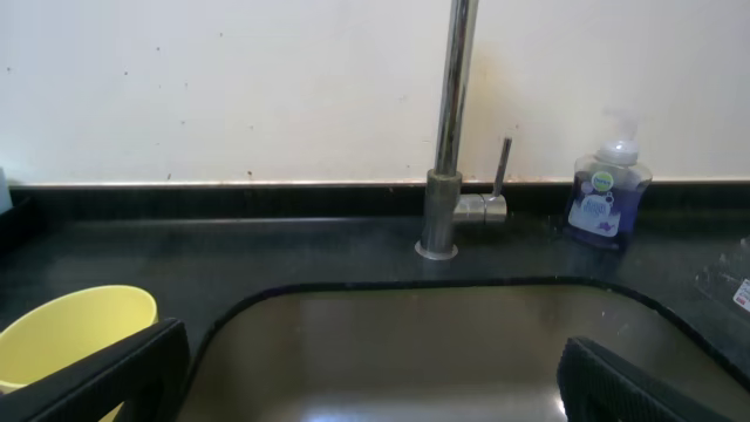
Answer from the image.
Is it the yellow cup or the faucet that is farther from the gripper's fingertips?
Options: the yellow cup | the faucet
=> the faucet
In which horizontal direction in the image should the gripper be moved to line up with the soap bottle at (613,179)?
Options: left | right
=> right
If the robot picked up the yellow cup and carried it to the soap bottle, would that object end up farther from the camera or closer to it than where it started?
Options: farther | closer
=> farther
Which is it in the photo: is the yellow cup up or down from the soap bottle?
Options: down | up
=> down
